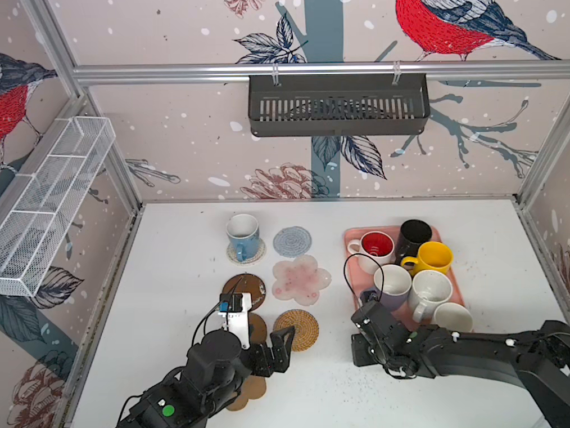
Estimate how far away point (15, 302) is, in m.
0.79
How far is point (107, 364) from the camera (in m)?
0.92
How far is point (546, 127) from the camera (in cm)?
108.4
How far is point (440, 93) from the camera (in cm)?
102.2
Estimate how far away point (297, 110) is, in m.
1.08
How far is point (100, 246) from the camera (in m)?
1.14
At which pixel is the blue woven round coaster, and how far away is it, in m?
(293, 241), 1.126 m
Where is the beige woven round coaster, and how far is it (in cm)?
(262, 249), 111.8 cm
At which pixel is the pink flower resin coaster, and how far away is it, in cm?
(300, 279), 105.2 cm
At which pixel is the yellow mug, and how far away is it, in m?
(431, 255), 1.019 m
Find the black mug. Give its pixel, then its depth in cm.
(414, 232), 102.5 cm
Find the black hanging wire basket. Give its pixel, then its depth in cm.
(280, 106), 108.5 cm
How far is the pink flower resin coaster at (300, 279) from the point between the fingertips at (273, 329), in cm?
29.4
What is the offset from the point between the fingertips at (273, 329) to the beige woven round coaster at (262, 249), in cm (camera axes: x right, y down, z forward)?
-5.9, -13.7, 34.9
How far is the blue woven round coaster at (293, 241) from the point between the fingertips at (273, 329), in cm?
39.2
